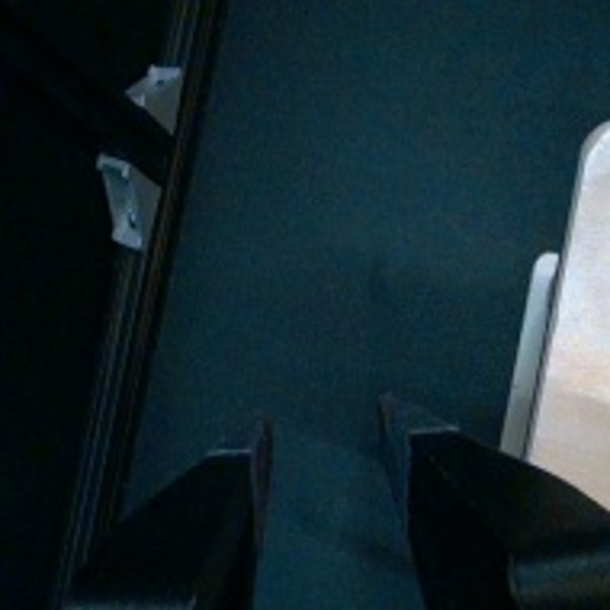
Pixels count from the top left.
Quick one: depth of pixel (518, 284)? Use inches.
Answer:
8.4 in
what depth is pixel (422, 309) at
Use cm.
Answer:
22.5 cm
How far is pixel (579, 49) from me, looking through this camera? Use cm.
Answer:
21.6 cm
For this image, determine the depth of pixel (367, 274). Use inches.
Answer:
9.3 in
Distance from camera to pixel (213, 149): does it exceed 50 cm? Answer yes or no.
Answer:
No
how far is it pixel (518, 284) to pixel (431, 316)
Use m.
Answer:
0.038 m
